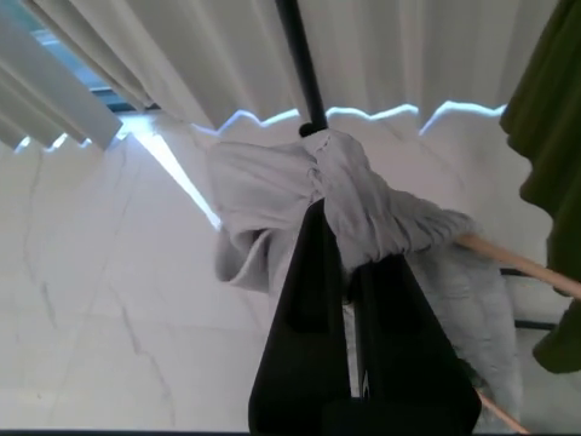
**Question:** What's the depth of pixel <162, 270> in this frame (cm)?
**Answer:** Around 139 centimetres

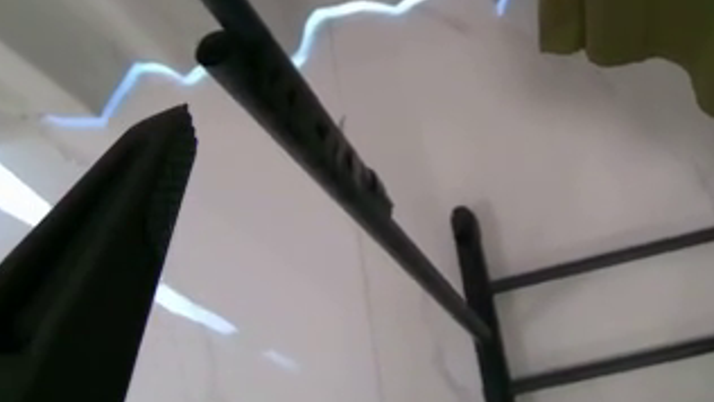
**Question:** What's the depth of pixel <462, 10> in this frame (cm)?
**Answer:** Around 129 centimetres

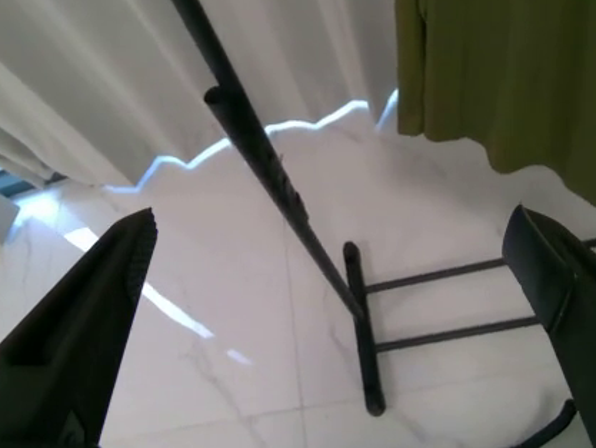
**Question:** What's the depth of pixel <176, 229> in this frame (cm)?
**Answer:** Around 140 centimetres

